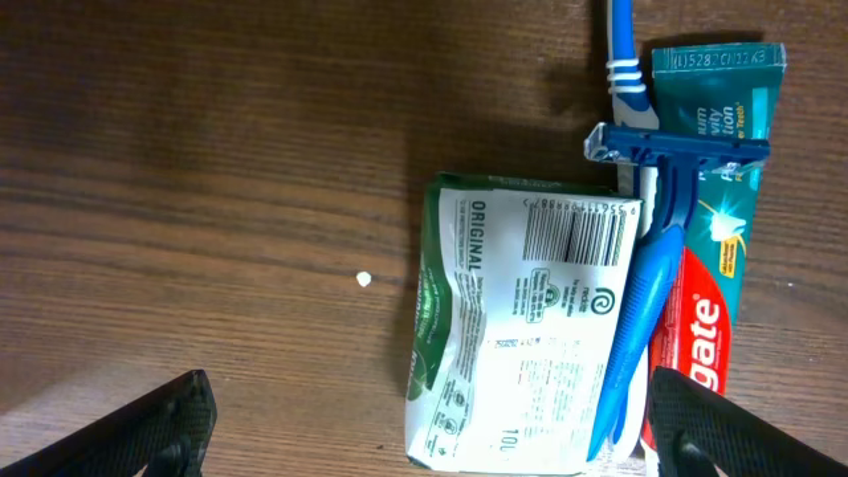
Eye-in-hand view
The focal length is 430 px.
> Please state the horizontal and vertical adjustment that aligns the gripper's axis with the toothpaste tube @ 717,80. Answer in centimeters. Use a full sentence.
The sideways and vertical offset from the gripper's axis to the toothpaste tube @ 717,80 is 8.2 cm right and 6.2 cm up.
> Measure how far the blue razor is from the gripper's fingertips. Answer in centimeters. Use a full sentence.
The gap between the jaw tips and the blue razor is about 8.8 cm.
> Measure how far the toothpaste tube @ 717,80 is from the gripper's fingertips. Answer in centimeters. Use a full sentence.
The gap between the jaw tips and the toothpaste tube @ 717,80 is about 11.7 cm.
